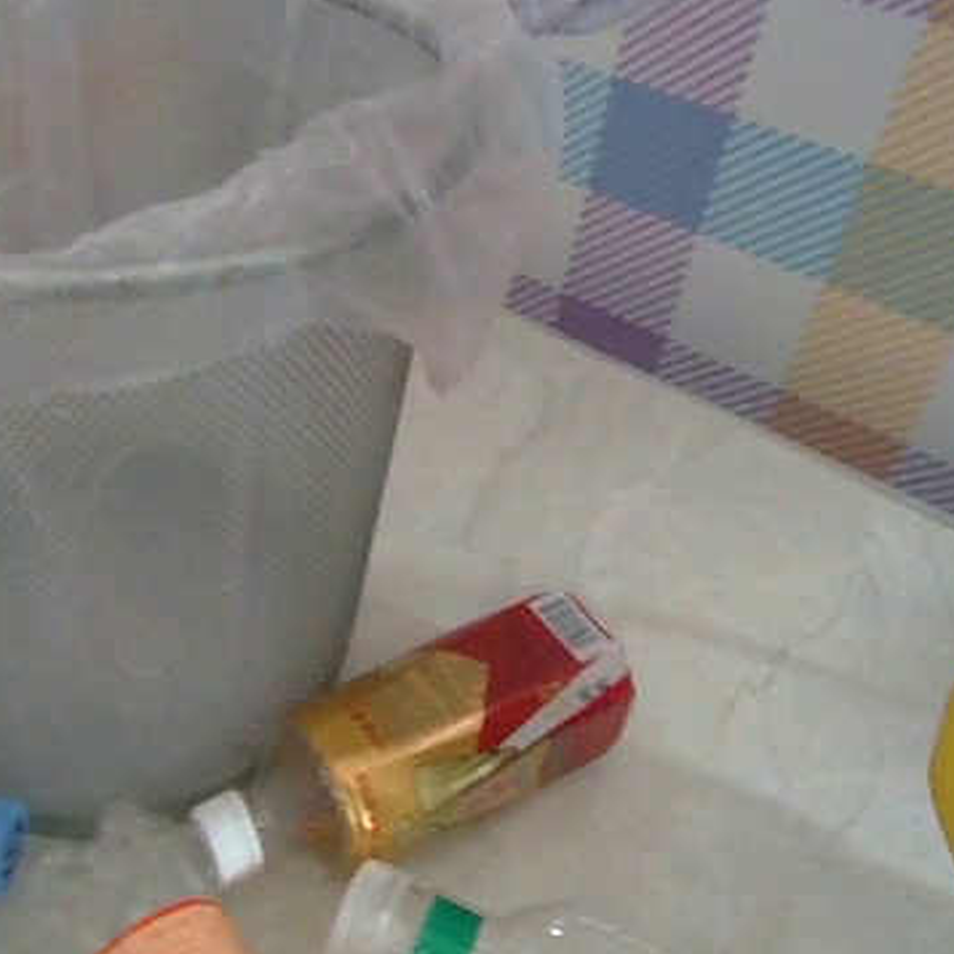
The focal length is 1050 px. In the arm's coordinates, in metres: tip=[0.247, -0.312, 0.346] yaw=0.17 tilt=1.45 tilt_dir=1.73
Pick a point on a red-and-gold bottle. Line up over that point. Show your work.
Red-and-gold bottle: pixel (468, 728)
Where the gripper would land: below the picture
Error right in the picture: about 0.055 m
Error up in the picture: about 0.198 m
Picture right, in the arm's axes = (cos(yaw), sin(yaw)) = (cos(0.17), sin(0.17)) = (0.986, 0.169)
Picture up, in the arm's axes = (-sin(yaw), cos(yaw)) = (-0.169, 0.986)
Move = error right * picture right + error up * picture up = 0.055 * (0.986, 0.169) + 0.198 * (-0.169, 0.986) = (0.021, 0.205) m
Target = tip + move = (0.247, -0.312) + (0.021, 0.205) = (0.268, -0.107) m
Distance to move = sqrt(0.021^2 + 0.205^2) = 0.206 m
Lined up to begin with (within 0.02 m)? 0.206 >= 0.02, so no
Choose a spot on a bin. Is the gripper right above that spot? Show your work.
Bin: pixel (94, 501)
Where the gripper would land: below the picture
Error right in the picture: about -0.075 m
Error up in the picture: about 0.173 m
Picture right, in the arm's axes = (cos(yaw), sin(yaw)) = (cos(0.17), sin(0.17)) = (0.986, 0.169)
Picture up, in the arm's axes = (-sin(yaw), cos(yaw)) = (-0.169, 0.986)
Move = error right * picture right + error up * picture up = -0.075 * (0.986, 0.169) + 0.173 * (-0.169, 0.986) = (-0.103, 0.158) m
Target = tip + move = (0.247, -0.312) + (-0.103, 0.158) = (0.144, -0.154) m
Distance to move = sqrt((-0.103)^2 + 0.158^2) = 0.189 m
Lined up (within 0.02 m)? 0.189 >= 0.02, so no
